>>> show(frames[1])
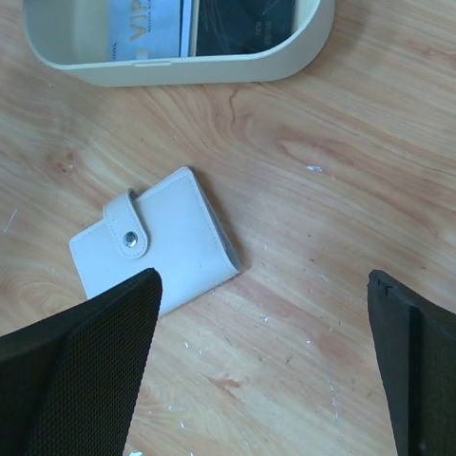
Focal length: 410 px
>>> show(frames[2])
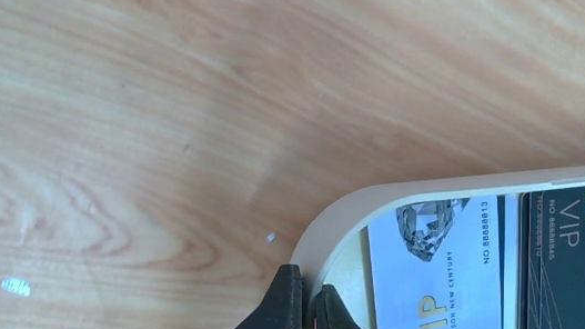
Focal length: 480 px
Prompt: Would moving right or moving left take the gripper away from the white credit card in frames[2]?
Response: left

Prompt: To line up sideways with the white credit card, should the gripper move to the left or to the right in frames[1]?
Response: left

